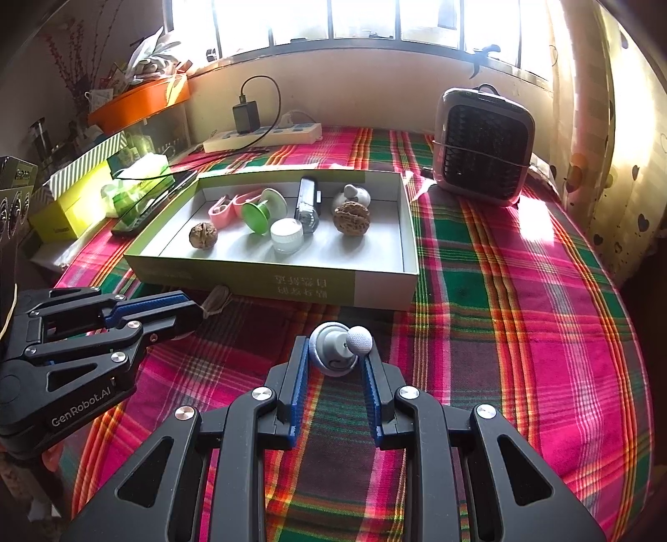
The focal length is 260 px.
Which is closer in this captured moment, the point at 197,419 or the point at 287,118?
the point at 197,419

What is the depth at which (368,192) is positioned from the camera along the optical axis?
257 millimetres

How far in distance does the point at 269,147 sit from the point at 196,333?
1.282ft

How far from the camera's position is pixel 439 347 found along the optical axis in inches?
5.84

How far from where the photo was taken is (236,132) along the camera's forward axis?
46.5cm

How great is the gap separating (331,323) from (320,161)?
301mm

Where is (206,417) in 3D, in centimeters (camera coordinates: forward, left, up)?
(6.8, 4.1, -4.6)

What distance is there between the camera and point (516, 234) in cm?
22.6

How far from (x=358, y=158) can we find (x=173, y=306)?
0.333m

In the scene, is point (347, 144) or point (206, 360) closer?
point (206, 360)

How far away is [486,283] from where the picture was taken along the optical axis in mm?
181

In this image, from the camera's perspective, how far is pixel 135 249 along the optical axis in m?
0.185

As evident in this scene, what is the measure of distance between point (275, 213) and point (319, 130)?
12.55 inches

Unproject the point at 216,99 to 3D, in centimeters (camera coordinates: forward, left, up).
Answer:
(47.7, 28.7, 45.0)

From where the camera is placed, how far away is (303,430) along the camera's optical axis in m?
0.120

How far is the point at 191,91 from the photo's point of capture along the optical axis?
457 mm

